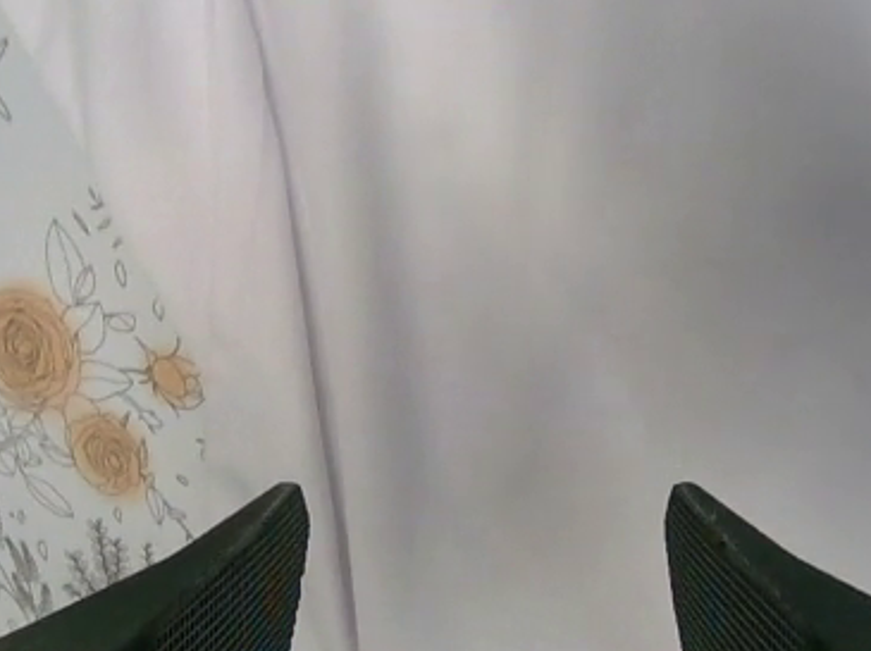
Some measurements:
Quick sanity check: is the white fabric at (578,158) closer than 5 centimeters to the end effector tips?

no

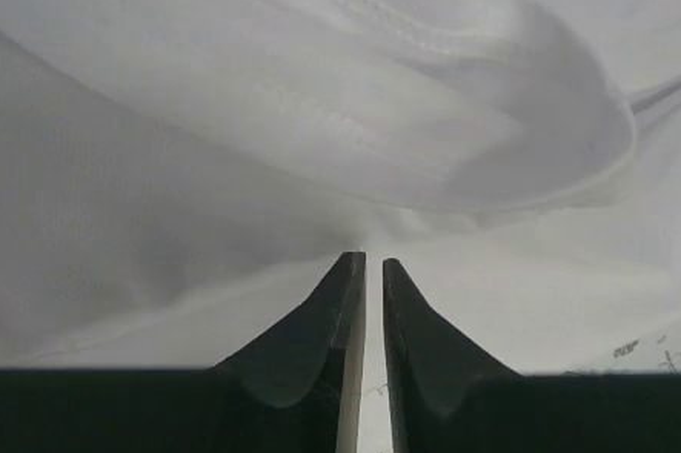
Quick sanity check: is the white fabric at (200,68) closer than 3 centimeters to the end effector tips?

no

